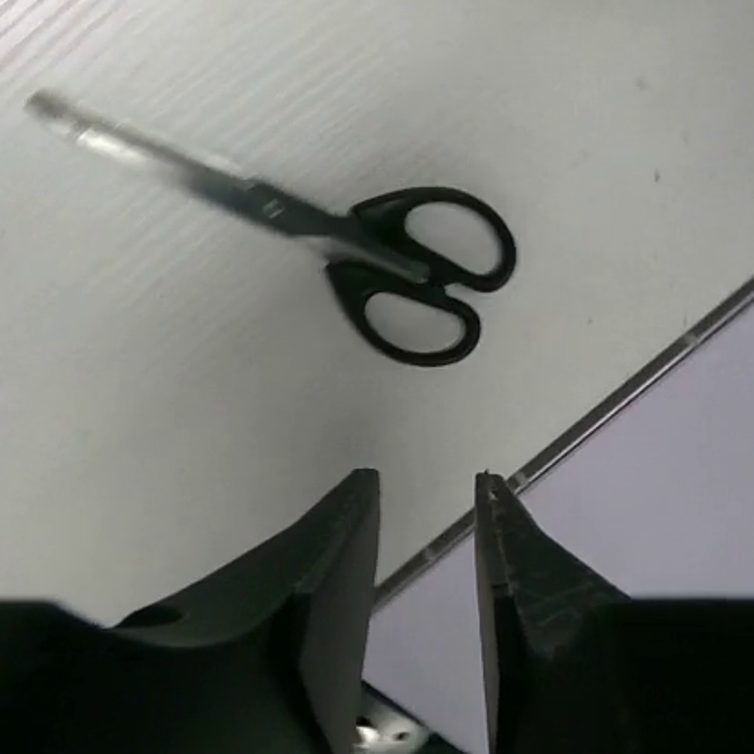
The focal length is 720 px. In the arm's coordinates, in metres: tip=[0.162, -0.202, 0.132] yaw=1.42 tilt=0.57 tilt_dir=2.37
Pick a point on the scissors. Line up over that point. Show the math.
Scissors: pixel (375, 258)
Where the gripper would land: (319, 322)
Offset right in the picture ≈ 0.019 m
Offset up in the picture ≈ 0.022 m
Picture right, in the arm's axes = (cos(yaw), sin(yaw)) = (cos(1.42), sin(1.42)) = (0.150, 0.989)
Picture up, in the arm's axes = (-sin(yaw), cos(yaw)) = (-0.989, 0.150)
Move = offset right × picture right + offset up × picture up = 0.019 × (0.150, 0.989) + 0.022 × (-0.989, 0.150) = (-0.019, 0.022) m
Goal = tip + move = (0.162, -0.202) + (-0.019, 0.022) = (0.143, -0.180) m
Distance to move = √((-0.019)² + 0.022²) = 0.029 m
Lined up before the move (within 0.02 m)? 0.029 ≥ 0.02, so no
